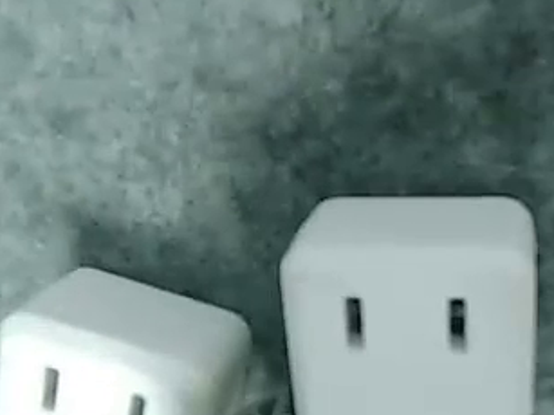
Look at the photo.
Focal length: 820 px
> Depth-wise, which is further back, point (35, 379) or the white boxy socket located at (410, 378)?
point (35, 379)
> Between the white boxy socket located at (410, 378) and point (35, 379), what's the distance (cm)? Digits only.
5.9
> How far away from the viewer does point (13, 381) sit (cm)? Digits only.
13.0
> How far from the camera would you say point (251, 184) is (cm)? Digits only.
12.6
> Point (533, 87) is how far from the camera (cm)? Digits only.
11.0
> Please tell me the depth of point (9, 412) as seen from the camera. I need it in cm. Digits only.
13.2
